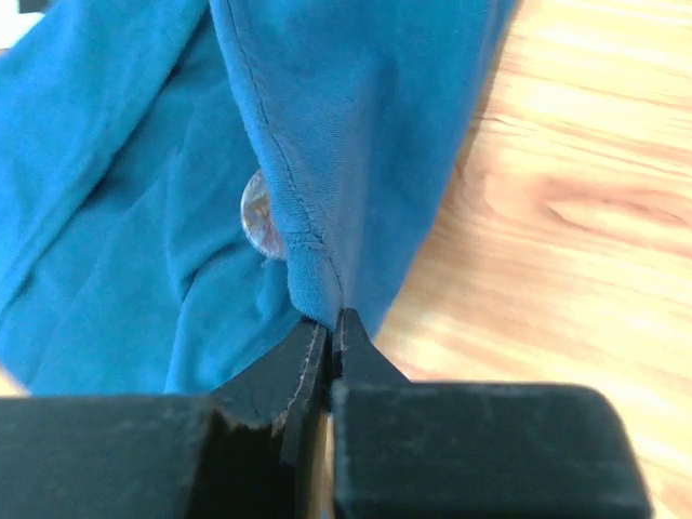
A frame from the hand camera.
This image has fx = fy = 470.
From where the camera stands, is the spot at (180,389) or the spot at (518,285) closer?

That would be the spot at (518,285).

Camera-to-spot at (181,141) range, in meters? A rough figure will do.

The spot at (181,141) sits about 0.23 meters away.

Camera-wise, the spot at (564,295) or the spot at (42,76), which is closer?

The spot at (564,295) is closer.

